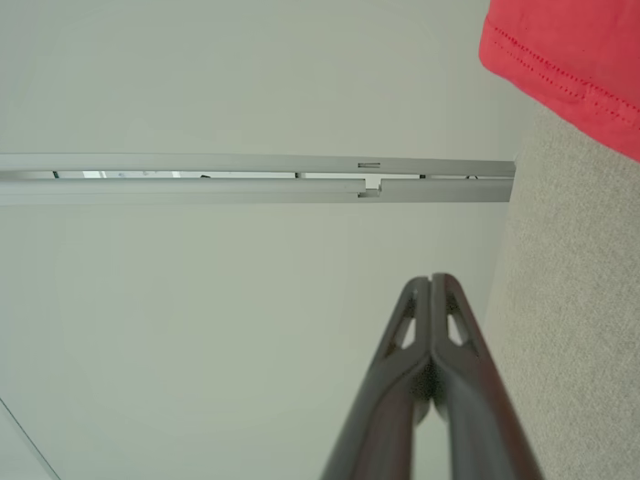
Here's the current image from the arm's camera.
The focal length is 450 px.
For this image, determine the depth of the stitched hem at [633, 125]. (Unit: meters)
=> 0.132
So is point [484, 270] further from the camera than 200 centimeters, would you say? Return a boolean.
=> false
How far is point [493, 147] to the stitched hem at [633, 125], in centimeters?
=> 59.1
